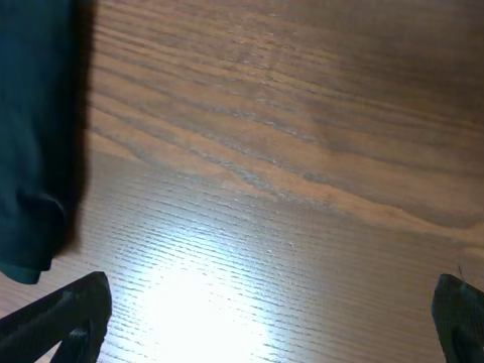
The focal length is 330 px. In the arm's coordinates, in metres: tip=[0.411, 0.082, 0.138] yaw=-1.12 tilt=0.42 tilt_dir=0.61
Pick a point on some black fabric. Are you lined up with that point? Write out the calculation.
Black fabric: pixel (14, 35)
Spot straight below the gripper: (285, 224)
Error right in the picture ≈ -0.208 m
Error up in the picture ≈ 0.143 m
Picture right, in the arm's axes = (cos(yaw), sin(yaw)) = (cos(-1.12), sin(-1.12)) = (0.436, -0.900)
Picture up, in the arm's axes = (-sin(yaw), cos(yaw)) = (0.900, 0.436)
Move = error right × picture right + error up × picture up = -0.208 × (0.436, -0.900) + 0.143 × (0.900, 0.436) = (0.038, 0.250) m
Goal = tip + move = (0.411, 0.082) + (0.038, 0.250) = (0.449, 0.332) m
Length of the move = √(0.038² + 0.250²) = 0.253 m
Lined up (within 0.02 m)? 0.253 ≥ 0.02, so no
